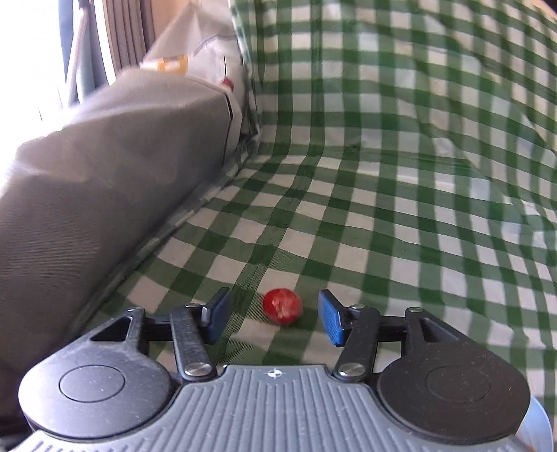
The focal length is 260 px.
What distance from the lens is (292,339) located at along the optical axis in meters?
0.206

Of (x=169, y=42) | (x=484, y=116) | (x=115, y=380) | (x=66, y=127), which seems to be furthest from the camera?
(x=169, y=42)

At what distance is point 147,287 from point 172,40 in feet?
1.698

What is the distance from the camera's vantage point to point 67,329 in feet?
0.585

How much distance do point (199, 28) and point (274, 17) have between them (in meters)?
0.171

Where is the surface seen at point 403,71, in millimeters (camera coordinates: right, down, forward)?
(208, -261, 323)

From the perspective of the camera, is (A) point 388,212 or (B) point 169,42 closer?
(A) point 388,212

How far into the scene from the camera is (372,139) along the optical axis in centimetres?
37.8

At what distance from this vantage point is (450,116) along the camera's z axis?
1.045 feet

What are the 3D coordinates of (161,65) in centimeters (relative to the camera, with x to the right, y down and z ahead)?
(-21.1, -31.1, 37.7)

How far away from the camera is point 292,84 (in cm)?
40.0

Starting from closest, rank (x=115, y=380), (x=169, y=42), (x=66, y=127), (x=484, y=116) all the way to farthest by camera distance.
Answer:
(x=115, y=380), (x=66, y=127), (x=484, y=116), (x=169, y=42)

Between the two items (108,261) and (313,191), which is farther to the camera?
(313,191)

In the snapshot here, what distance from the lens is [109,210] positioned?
0.689ft

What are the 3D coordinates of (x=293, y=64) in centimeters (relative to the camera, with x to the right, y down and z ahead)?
(3.2, -29.2, 38.3)

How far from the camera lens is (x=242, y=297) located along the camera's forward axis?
0.777 feet

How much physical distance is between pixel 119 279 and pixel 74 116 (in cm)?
18.2

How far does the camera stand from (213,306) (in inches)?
4.08

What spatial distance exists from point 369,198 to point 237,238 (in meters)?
0.188

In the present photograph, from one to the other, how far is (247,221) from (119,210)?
0.149 metres

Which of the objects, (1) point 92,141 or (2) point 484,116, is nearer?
(1) point 92,141

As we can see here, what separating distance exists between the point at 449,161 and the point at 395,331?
35.9cm

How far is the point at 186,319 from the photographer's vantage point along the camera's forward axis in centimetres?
8.5
